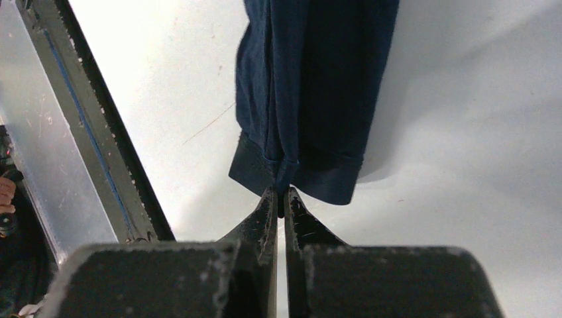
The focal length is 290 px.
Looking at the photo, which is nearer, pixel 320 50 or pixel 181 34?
pixel 320 50

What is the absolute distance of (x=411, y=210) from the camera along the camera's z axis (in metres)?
0.17

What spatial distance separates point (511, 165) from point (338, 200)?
8.7 cm

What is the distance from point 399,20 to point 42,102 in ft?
1.95

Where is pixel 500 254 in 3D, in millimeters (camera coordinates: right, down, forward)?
(112, 49, 146)

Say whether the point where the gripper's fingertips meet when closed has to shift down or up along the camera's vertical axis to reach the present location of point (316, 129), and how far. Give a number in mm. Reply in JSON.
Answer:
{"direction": "up", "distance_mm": 34}

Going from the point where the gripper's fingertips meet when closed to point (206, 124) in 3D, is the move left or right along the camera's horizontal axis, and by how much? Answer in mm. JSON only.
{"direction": "left", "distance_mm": 69}

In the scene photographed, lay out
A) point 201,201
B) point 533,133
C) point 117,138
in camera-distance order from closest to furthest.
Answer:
point 533,133 < point 201,201 < point 117,138

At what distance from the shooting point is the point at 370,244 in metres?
0.19

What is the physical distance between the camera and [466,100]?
0.14m

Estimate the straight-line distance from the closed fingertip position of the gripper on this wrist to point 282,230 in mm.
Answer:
61

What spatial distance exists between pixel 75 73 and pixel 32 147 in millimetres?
331

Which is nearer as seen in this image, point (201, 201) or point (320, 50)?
point (320, 50)

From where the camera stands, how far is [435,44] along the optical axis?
0.14 m

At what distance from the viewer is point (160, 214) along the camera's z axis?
356 mm

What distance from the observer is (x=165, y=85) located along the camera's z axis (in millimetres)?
282

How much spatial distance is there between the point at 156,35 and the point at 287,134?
21.1 centimetres

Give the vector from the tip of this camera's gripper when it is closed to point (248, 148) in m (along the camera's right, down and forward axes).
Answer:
(-0.024, -0.026, 0.051)

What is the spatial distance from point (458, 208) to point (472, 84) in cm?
6.5

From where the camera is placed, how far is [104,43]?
33.4 centimetres

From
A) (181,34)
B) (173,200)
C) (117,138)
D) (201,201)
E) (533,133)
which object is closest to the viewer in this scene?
(533,133)

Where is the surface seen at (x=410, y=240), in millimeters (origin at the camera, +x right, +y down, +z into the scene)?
(77, 49, 172)

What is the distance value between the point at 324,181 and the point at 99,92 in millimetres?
356

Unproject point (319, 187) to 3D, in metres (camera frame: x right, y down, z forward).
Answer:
(0.022, 0.016, 0.169)

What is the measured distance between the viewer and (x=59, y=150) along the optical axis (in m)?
0.50

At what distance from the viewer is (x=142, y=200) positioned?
0.36m

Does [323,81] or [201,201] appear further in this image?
[201,201]
